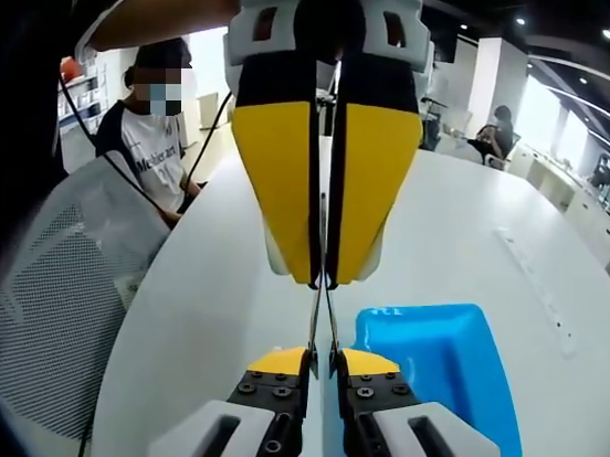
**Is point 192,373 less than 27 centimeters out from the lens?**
yes

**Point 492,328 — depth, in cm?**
about 19.0 centimeters

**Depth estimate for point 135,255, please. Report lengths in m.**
about 0.254 meters

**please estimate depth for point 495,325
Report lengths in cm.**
about 19.3 centimeters

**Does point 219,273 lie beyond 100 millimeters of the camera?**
yes

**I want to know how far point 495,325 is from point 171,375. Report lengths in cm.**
about 35.4 centimeters

